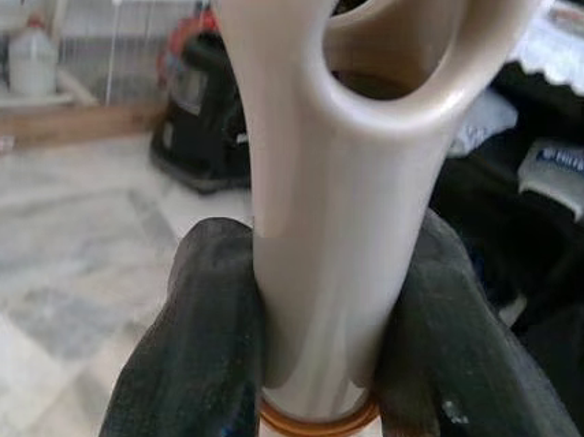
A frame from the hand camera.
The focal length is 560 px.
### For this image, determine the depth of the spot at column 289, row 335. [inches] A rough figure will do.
3 inches

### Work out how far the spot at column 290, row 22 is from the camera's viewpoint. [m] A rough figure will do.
0.07 metres

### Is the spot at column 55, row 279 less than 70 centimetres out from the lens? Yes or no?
No

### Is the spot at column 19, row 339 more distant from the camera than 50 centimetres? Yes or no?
Yes

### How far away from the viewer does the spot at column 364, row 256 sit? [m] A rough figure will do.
0.07 metres

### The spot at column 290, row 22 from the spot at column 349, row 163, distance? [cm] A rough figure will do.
2 centimetres

